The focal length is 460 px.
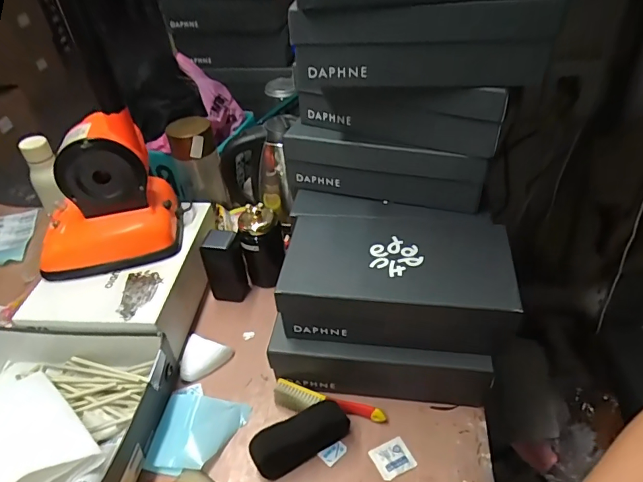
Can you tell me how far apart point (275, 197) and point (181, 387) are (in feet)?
1.315

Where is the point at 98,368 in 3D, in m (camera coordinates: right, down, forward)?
(-0.338, 0.194, 0.694)

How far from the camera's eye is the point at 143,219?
733mm

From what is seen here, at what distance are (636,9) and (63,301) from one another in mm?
922

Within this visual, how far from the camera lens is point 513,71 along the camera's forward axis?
1.831ft

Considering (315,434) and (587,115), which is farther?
(587,115)

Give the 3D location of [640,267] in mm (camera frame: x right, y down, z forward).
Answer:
(646, 54, 933)

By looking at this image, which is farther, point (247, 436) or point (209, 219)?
point (209, 219)

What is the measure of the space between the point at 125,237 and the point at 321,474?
0.459 metres

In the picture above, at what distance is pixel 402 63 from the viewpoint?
0.545 m

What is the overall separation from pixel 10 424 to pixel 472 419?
1.982ft

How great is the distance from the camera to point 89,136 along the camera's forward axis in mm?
653

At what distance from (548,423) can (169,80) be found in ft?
3.477

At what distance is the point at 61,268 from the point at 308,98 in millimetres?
462

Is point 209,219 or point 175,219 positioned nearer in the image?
point 175,219

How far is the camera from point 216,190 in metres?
0.920

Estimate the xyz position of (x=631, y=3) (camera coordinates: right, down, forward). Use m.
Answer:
(0.417, -0.320, 0.623)

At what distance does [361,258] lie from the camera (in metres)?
0.621

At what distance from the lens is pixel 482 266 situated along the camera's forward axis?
57.1cm

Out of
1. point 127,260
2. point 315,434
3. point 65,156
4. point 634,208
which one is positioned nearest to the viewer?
point 315,434

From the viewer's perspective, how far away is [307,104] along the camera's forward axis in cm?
68.7

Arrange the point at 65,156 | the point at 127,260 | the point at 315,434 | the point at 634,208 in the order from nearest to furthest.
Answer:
1. the point at 315,434
2. the point at 65,156
3. the point at 127,260
4. the point at 634,208

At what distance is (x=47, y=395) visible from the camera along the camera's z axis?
2.063 ft
